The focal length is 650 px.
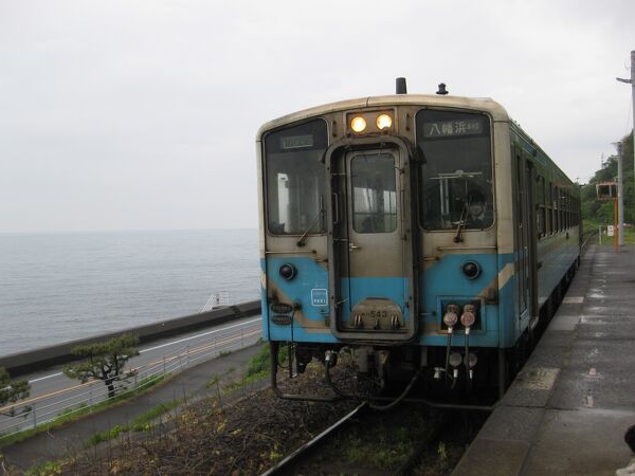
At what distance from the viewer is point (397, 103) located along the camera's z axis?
606 cm

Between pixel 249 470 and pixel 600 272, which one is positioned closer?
pixel 249 470

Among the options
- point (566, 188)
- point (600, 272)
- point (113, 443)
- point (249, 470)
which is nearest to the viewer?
point (249, 470)

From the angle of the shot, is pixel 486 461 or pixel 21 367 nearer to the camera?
pixel 486 461

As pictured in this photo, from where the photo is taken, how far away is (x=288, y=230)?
657 cm

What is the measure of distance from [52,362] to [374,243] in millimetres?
22335

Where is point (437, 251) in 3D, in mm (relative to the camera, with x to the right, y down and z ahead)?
(1111, 122, 5976)

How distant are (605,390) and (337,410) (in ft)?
9.57

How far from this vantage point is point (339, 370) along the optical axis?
8.98 m

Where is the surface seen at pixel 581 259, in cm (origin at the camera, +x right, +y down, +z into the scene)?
(1122, 92, 2748)

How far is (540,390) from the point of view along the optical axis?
6.46 metres

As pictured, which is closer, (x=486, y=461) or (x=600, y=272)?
(x=486, y=461)

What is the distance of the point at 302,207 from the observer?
6526mm

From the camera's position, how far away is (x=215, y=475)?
5818mm

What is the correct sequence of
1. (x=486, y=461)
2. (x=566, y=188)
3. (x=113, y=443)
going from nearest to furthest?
1. (x=486, y=461)
2. (x=113, y=443)
3. (x=566, y=188)

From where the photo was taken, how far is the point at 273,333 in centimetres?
660

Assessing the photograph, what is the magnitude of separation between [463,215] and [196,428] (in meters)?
3.84

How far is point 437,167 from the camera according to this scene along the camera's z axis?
237 inches

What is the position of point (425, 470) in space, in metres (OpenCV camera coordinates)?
(0.97, 2.07, 5.77)

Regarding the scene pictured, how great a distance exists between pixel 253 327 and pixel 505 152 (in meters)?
25.1

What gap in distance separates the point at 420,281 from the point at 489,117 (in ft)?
5.31

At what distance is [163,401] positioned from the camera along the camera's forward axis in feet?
50.9

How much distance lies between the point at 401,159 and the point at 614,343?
5146mm
